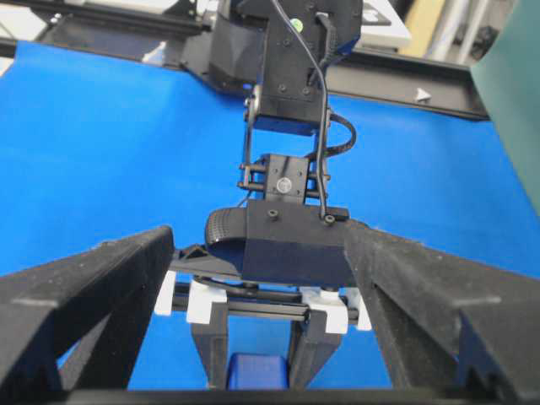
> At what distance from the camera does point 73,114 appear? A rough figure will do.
64 cm
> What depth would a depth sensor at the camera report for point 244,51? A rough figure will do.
73 cm
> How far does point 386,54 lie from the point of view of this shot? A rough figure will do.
89 cm
